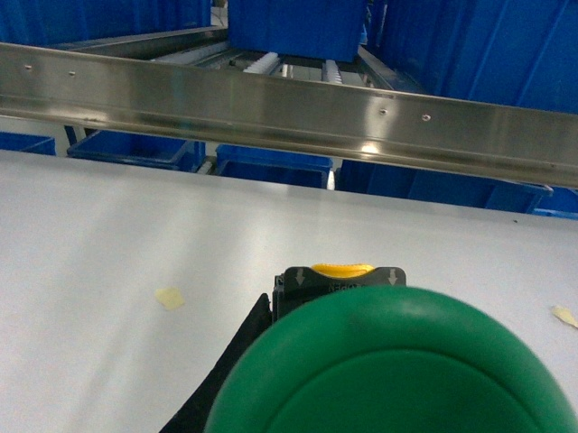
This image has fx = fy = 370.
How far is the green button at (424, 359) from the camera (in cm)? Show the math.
Physical size ≈ 5.5 cm
Edges: (238, 359), (539, 359)
Apparent size = 539 - 238 = 301 px
Depth = focal length × physical size / apparent size = 370 × 5.5 / 301 = 6.8 cm
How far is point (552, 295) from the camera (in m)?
0.47
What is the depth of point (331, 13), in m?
0.84
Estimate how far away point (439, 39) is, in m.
0.52
